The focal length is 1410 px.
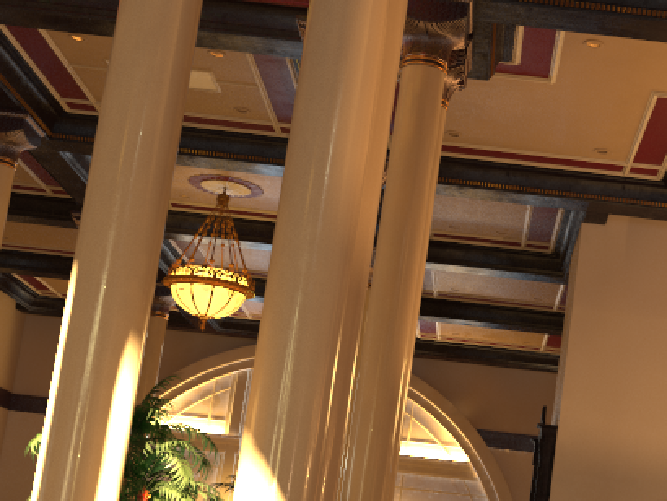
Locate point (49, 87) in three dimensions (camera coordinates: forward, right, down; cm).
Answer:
(1594, -301, -172)

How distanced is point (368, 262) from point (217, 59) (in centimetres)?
777

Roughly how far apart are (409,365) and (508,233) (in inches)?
304

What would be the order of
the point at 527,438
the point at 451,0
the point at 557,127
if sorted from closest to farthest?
1. the point at 451,0
2. the point at 557,127
3. the point at 527,438

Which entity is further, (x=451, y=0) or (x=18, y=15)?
(x=18, y=15)

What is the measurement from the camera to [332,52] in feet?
20.5

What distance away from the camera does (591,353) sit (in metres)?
16.6

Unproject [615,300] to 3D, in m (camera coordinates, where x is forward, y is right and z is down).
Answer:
(16.69, 3.41, 0.59)

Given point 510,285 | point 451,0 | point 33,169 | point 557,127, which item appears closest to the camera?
point 451,0

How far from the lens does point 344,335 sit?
22.3 ft

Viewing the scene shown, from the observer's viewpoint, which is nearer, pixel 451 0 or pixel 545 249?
pixel 451 0

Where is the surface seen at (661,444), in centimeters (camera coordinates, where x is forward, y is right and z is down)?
(1621, 390, 228)

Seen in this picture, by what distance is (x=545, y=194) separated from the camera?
16147mm

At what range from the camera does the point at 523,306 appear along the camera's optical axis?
2331 centimetres

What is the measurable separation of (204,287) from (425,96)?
7.36 meters

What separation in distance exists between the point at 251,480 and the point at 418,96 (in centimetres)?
589

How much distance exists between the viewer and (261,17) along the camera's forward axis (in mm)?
12818

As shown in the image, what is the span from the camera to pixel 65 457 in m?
5.90

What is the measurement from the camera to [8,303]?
27970 mm

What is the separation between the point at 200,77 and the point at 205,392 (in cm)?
1405

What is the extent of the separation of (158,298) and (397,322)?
13.4m

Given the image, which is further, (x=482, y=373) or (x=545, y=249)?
(x=482, y=373)

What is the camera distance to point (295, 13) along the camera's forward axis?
41.9 feet
